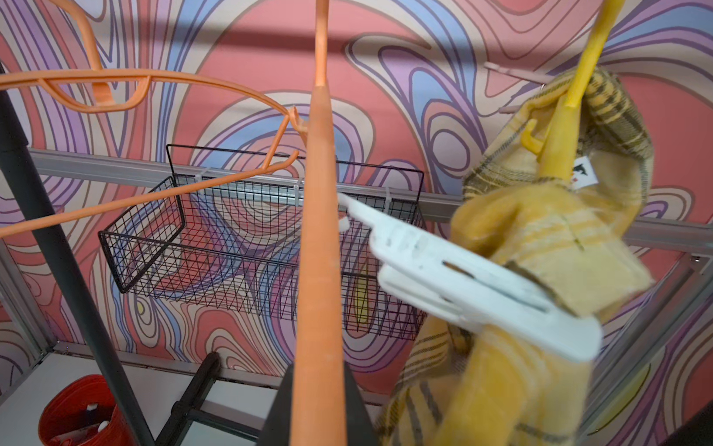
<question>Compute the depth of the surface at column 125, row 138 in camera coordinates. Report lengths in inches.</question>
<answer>17.0 in</answer>
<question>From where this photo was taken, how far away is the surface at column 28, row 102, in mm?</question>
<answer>399 mm</answer>
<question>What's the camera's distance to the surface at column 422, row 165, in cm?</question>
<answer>45.6 cm</answer>
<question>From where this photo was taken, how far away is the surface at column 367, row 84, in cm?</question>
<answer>40.4 cm</answer>
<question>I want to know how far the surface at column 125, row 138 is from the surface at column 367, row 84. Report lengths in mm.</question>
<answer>395 mm</answer>
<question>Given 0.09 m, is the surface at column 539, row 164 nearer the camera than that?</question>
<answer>No</answer>
